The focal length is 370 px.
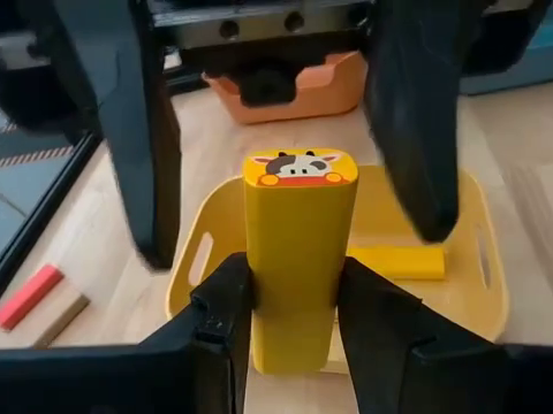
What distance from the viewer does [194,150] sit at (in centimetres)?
51.8

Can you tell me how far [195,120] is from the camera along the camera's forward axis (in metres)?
0.572

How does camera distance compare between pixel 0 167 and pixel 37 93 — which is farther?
pixel 0 167

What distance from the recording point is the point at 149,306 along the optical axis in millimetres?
355

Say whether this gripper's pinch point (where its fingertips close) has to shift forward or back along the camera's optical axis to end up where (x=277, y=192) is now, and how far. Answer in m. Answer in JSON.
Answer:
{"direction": "back", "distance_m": 0.025}

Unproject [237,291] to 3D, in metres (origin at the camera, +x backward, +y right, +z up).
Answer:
(-0.080, -0.008, -0.018)

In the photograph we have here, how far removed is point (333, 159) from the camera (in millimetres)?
91

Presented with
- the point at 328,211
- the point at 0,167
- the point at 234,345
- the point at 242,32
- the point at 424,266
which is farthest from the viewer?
the point at 0,167

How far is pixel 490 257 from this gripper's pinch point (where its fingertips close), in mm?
156

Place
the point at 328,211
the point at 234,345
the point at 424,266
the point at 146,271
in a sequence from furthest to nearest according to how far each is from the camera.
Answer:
the point at 146,271
the point at 424,266
the point at 328,211
the point at 234,345

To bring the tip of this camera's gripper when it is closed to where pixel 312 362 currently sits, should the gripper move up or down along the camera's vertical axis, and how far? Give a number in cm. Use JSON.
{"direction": "down", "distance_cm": 2.9}

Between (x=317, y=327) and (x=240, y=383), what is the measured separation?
39 mm

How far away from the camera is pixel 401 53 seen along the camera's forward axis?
0.090 m

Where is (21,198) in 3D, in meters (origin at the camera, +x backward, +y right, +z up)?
(-2.263, -1.586, 0.054)

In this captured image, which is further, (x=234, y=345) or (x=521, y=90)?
(x=521, y=90)

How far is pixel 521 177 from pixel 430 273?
0.460ft

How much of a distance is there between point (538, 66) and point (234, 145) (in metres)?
0.350

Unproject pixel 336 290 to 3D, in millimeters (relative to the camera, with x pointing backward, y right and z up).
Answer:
(-96, 15, -21)

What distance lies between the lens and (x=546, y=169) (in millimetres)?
336

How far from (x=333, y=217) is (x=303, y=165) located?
0.047 feet

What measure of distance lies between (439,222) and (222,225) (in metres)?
0.257

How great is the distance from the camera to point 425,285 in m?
0.287

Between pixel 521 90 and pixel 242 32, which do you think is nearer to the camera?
pixel 242 32

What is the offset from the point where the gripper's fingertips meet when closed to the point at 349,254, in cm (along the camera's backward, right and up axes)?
(-20.7, 5.4, -2.0)

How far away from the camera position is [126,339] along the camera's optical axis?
33.6cm

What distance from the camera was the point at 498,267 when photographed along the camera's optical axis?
200mm

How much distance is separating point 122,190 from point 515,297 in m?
0.286
